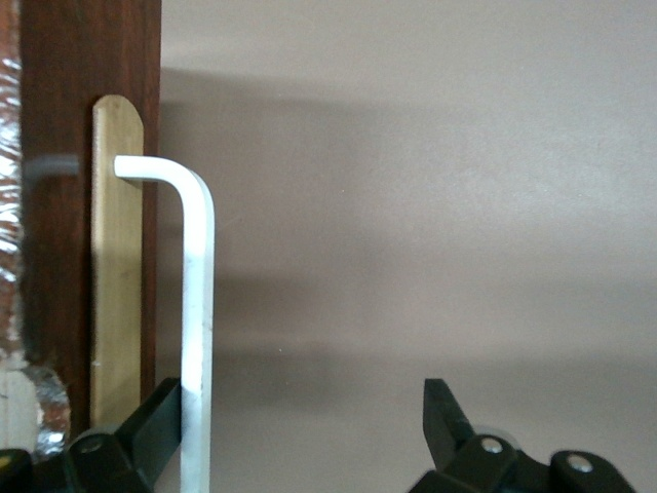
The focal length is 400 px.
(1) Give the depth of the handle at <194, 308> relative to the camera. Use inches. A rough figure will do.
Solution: around 5in
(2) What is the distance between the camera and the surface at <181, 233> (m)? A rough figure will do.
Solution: around 0.29m
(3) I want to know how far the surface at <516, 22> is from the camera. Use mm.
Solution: around 271mm
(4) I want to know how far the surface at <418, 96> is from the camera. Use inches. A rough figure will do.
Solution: around 11in
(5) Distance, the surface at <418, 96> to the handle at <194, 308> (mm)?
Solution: around 219mm
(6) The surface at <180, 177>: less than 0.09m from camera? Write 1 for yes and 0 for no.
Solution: 0
